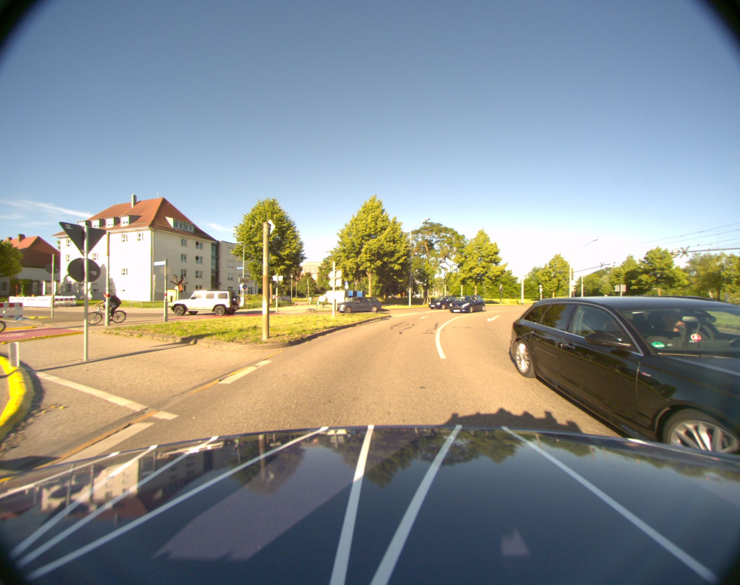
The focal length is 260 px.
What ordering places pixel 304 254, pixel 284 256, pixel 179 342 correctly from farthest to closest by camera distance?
pixel 304 254 > pixel 284 256 > pixel 179 342

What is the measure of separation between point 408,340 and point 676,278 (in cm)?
5415

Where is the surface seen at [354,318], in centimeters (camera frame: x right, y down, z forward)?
(-104, 141, 1596)

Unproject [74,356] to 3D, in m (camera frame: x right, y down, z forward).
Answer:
(-8.31, 1.69, 7.27)

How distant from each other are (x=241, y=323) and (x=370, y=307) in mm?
11856

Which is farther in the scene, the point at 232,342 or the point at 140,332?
the point at 140,332

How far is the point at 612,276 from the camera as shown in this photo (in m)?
49.9

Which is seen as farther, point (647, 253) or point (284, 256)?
point (647, 253)

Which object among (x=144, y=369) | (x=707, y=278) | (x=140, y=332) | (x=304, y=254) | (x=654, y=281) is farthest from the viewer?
(x=707, y=278)

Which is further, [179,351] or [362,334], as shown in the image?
[362,334]

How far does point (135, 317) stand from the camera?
18610 millimetres

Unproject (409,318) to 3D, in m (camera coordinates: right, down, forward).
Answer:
(2.79, 1.72, 19.03)

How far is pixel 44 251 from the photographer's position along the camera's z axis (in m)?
58.4

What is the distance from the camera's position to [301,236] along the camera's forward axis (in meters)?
28.8

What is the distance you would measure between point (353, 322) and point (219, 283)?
4905cm

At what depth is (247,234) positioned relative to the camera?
86.1 feet

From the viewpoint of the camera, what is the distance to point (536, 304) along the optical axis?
49.6m

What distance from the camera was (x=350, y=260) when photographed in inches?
1073

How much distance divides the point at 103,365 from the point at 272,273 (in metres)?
23.9

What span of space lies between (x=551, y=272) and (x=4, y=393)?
62340 millimetres

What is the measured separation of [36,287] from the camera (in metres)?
56.0

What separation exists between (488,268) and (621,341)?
3790cm

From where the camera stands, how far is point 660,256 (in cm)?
4139
